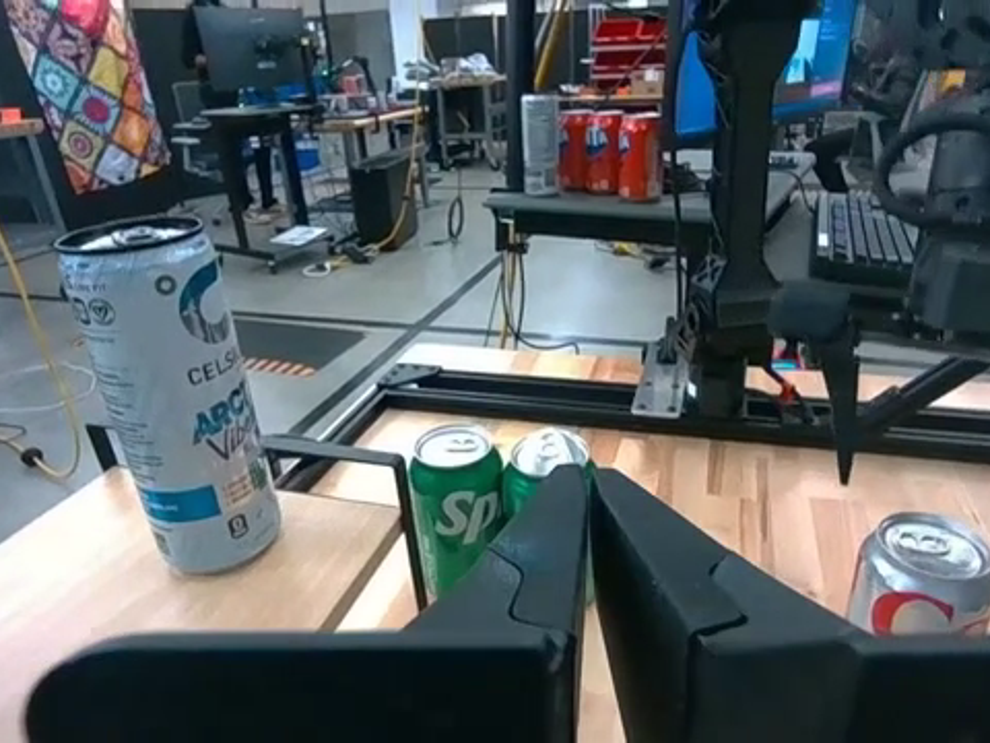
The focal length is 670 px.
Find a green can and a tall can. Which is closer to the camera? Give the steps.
Green can: at (458, 461), depth ≈ 43.8 cm
Tall can: at (541, 106), depth ≈ 102.5 cm
Depths: 43.8 < 102.5
Closer: green can
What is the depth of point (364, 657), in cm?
3.4
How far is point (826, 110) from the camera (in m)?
1.290
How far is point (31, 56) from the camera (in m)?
4.392
